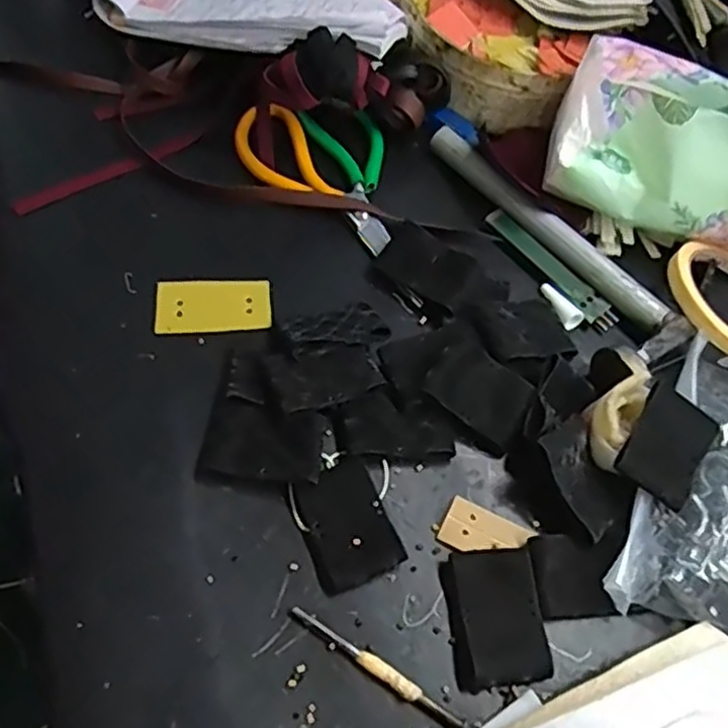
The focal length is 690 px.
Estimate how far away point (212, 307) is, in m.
0.41
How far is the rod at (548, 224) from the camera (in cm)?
46.5
